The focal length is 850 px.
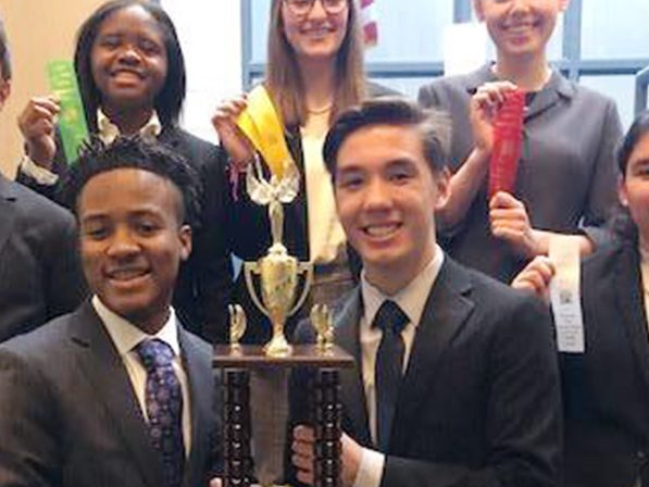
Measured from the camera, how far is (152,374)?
124cm

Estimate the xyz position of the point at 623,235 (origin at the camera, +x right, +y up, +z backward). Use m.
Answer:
(0.58, 0.02, -1.68)

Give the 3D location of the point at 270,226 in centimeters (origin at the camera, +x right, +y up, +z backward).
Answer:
(-12, 4, -183)

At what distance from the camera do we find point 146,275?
123 centimetres

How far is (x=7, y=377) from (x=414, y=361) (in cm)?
60

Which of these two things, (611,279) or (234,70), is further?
(234,70)

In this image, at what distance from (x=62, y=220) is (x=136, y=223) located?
271 millimetres

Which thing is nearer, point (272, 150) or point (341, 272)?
point (272, 150)

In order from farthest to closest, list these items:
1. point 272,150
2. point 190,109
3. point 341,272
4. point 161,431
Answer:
point 190,109 > point 341,272 > point 272,150 > point 161,431

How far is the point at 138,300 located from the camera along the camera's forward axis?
1.23 m

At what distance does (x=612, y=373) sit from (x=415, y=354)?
45 centimetres

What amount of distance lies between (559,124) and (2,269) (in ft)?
3.81

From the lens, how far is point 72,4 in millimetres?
4706

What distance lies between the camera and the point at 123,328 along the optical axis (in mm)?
1241

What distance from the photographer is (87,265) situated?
1.25m

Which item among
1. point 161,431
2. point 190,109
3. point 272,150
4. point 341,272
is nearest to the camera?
point 161,431

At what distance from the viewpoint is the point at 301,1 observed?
185 centimetres

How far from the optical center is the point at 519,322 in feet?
4.32

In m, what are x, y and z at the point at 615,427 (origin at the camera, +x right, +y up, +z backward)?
(0.52, -0.33, -1.54)

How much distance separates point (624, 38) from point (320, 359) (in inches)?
204

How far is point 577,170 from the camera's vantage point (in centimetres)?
180

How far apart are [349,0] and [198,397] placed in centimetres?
102

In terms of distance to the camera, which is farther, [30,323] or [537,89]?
[537,89]
